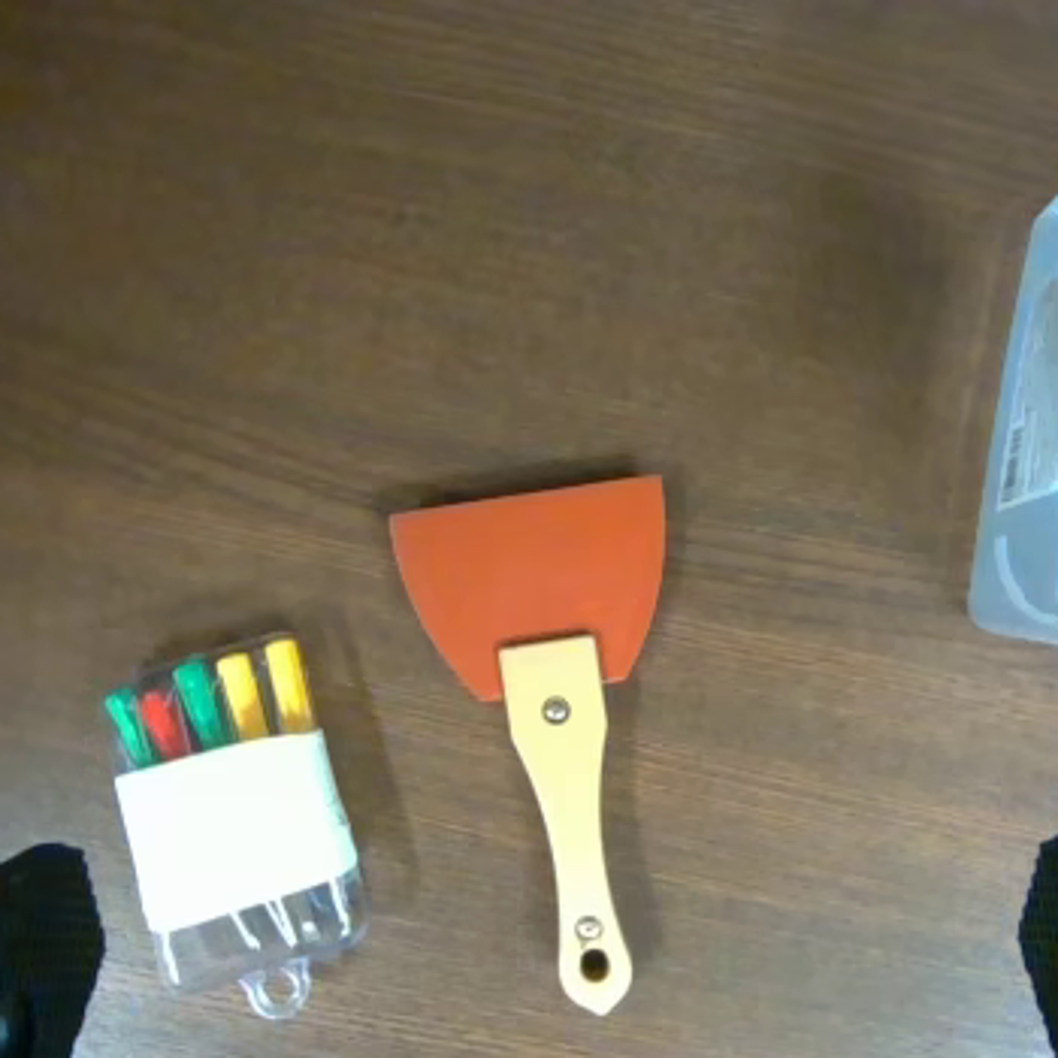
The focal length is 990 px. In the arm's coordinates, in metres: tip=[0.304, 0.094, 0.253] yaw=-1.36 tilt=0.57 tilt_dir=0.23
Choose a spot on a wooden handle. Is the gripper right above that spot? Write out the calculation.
Wooden handle: pixel (554, 690)
Spot straight below the gripper: (572, 721)
Offset right in the picture ≈ -0.006 m
Offset up in the picture ≈ 0.010 m
Picture right, in the arm's axes = (cos(yaw), sin(yaw)) = (cos(-1.36), sin(-1.36)) = (0.209, -0.978)
Picture up, in the arm's axes = (-sin(yaw), cos(yaw)) = (0.978, 0.209)
Move = offset right × picture right + offset up × picture up = -0.006 × (0.209, -0.978) + 0.010 × (0.978, 0.209) = (0.009, 0.008) m
Goal = tip + move = (0.304, 0.094) + (0.009, 0.008) = (0.313, 0.102) m
Length of the move = √(0.009² + 0.008²) = 0.012 m
Lined up (within 0.02 m)? 0.012 < 0.02, so yes
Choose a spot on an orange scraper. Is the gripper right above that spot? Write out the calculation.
Orange scraper: pixel (536, 563)
Spot straight below the gripper: (572, 721)
Offset right in the picture ≈ -0.013 m
Offset up in the picture ≈ 0.055 m
Picture right, in the arm's axes = (cos(yaw), sin(yaw)) = (cos(-1.36), sin(-1.36)) = (0.209, -0.978)
Picture up, in the arm's axes = (-sin(yaw), cos(yaw)) = (0.978, 0.209)
Move = offset right × picture right + offset up × picture up = -0.013 × (0.209, -0.978) + 0.055 × (0.978, 0.209) = (0.051, 0.024) m
Goal = tip + move = (0.304, 0.094) + (0.051, 0.024) = (0.355, 0.118) m
Length of the move = √(0.051² + 0.024²) = 0.056 m
Lined up (within 0.02 m)? 0.056 ≥ 0.02, so no
